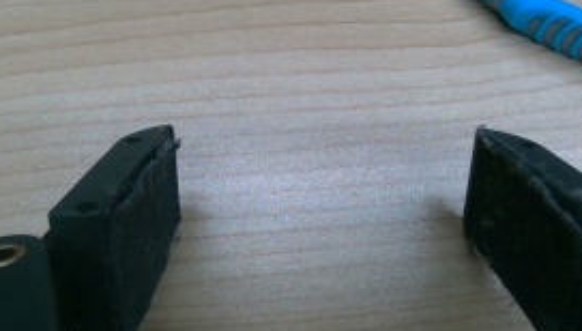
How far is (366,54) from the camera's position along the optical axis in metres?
0.129

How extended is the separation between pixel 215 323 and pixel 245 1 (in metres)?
0.091

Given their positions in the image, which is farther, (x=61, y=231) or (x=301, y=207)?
(x=301, y=207)

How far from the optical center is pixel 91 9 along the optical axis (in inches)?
5.27

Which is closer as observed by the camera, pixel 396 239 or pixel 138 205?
pixel 138 205

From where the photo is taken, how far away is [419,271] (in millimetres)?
103

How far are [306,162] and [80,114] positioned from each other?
5.9 cm

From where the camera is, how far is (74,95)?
12.0cm

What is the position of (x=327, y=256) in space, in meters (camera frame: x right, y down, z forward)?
(0.008, 0.020, 0.104)

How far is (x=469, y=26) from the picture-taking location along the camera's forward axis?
13.4 cm

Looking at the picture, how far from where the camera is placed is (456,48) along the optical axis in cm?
13.1

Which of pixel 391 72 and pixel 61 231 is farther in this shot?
pixel 391 72

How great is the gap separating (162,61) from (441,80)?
3.00 inches

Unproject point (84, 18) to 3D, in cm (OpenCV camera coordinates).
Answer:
(-6.0, -4.3, 13.2)

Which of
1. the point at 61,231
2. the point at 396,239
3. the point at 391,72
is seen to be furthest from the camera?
the point at 391,72

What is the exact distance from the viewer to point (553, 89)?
12.5 cm

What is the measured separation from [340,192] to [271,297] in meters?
0.029

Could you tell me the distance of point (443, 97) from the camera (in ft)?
0.404

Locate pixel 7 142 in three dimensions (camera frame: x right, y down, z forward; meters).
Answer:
(-0.071, -0.006, 0.114)

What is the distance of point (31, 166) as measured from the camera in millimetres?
111

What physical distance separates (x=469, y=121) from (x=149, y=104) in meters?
0.083

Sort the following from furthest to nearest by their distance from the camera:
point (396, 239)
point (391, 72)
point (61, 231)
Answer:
point (391, 72) > point (396, 239) > point (61, 231)
